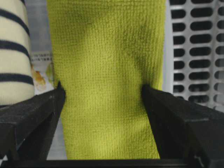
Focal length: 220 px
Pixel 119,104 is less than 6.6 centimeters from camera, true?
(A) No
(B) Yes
A
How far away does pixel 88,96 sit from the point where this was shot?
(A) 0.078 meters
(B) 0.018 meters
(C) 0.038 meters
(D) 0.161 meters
D
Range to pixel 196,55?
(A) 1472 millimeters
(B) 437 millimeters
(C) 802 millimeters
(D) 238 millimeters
D
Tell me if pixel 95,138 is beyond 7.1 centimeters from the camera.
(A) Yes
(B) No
A
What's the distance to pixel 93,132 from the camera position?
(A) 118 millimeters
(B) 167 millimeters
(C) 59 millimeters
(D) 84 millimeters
B
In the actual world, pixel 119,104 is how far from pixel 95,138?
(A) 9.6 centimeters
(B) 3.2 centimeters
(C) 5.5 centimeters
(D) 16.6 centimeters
B
